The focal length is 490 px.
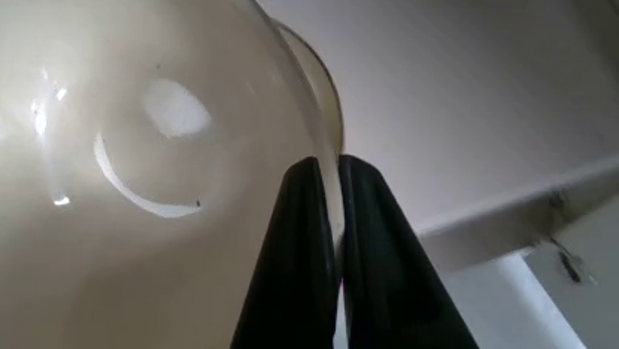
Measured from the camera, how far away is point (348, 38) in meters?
0.235

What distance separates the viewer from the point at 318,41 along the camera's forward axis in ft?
0.777

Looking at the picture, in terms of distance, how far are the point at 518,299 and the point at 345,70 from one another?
416mm

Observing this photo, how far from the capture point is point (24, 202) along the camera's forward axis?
176mm

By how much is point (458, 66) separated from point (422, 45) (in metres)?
0.019

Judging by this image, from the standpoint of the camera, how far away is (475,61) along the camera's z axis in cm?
22.7

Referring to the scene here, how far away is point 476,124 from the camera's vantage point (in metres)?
0.224

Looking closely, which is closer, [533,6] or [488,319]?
[533,6]

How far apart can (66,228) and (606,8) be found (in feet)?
0.809

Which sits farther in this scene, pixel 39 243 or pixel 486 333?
pixel 486 333

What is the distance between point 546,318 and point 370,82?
420 mm

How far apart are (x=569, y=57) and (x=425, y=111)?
67 millimetres

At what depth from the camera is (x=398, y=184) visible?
8.88 inches

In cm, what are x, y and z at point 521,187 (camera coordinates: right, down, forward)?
(9.4, 0.6, 21.9)

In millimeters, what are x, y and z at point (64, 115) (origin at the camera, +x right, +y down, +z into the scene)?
(-90, -22, 178)

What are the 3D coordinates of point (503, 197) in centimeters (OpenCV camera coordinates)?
(8.7, 1.0, 22.0)

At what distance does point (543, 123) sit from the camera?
0.221 metres

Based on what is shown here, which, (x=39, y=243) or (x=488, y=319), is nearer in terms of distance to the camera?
(x=39, y=243)

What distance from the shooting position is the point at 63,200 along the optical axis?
0.601 feet

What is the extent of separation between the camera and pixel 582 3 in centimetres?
22.3

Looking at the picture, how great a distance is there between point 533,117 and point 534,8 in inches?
1.98
